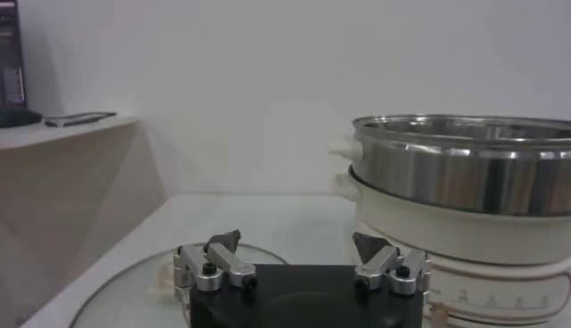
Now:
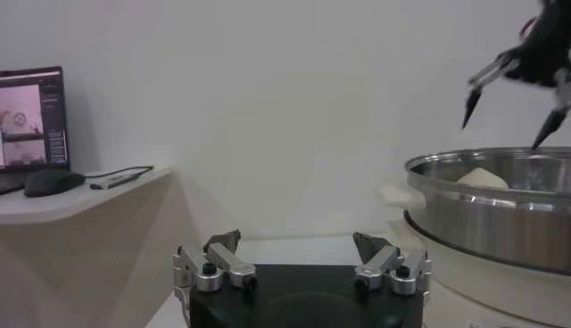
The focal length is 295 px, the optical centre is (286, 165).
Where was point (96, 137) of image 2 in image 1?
[57, 79]
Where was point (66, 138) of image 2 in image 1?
[23, 77]
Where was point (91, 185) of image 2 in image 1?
[46, 122]
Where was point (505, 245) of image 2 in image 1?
[429, 188]
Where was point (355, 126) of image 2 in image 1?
[324, 87]
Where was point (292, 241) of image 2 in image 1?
[254, 196]
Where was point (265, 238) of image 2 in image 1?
[229, 193]
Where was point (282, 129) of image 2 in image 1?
[251, 85]
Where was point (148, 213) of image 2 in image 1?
[112, 161]
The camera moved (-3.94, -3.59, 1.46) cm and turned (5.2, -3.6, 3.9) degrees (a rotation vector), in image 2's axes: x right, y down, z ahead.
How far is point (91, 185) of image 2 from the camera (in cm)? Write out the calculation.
In image 1: (46, 122)
Lens distortion: small
With the camera's turn undone = (46, 122) rotated by (-5.2, 3.6, -3.9) degrees = (75, 165)
Parallax in y = 165 - 185 = -20 px
Pixels from centre = 165 - 165 = 0 px
Depth = (focal length · move down - pixels from centre · move ahead) / parallax = (295 · (-3.59) - 0 · 1.46) / (-20) = (-1059.05 - 0) / (-20) = -1059.05 / (-20) = 53.0 cm
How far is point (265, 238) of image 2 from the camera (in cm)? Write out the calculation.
In image 1: (229, 193)
Lens distortion: small
With the camera's turn undone = (229, 193) rotated by (-5.2, 3.6, -3.9) degrees = (250, 223)
Parallax in x = 250 - 265 = -15 px
Pixels from centre = 250 - 286 = -36 px
Depth = (focal length · move right - pixels from centre · move ahead) / parallax = (295 · (-3.94) - (-36) · 1.46) / (-15) = (-1162.3 - (-52.56)) / (-15) = -1109.74 / (-15) = 74.0 cm
